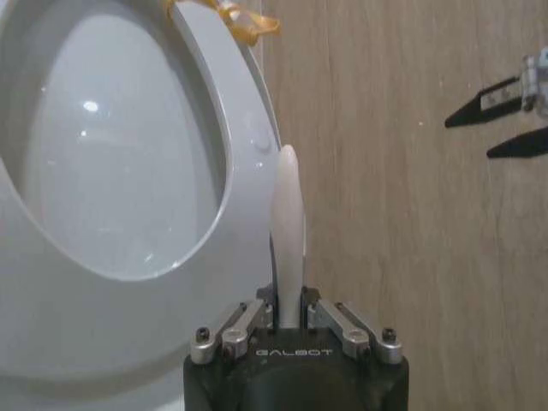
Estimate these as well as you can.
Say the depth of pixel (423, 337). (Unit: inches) ~20.3 inches
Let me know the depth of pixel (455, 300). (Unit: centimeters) ~48.2 centimeters
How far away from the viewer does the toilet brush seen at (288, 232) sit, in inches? ~6.7 inches
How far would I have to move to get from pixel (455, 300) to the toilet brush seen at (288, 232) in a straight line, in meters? ~0.450 meters
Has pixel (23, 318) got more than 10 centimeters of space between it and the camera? yes
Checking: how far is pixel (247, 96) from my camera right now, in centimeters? ~38.8 centimeters
